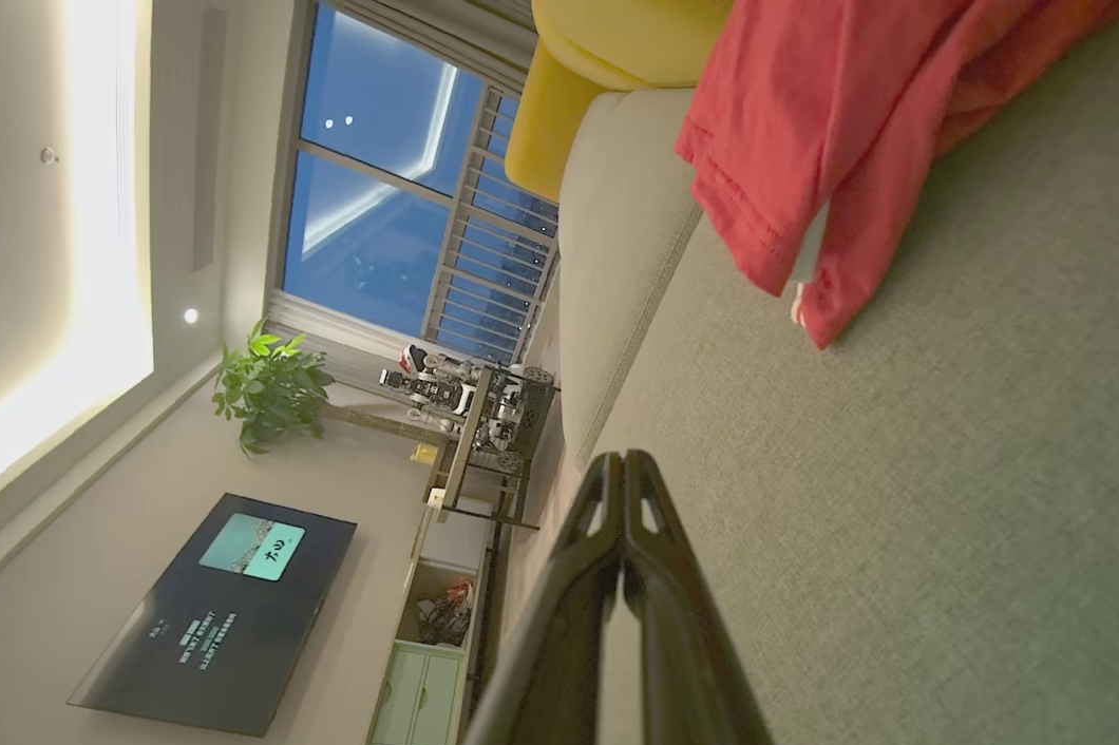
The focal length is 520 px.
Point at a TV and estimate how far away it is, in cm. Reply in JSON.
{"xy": [194, 668], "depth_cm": 208.2}
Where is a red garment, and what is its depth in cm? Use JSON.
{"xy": [851, 86], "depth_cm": 15.2}
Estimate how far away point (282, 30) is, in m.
2.717
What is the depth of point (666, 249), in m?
0.604
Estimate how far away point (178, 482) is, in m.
2.766
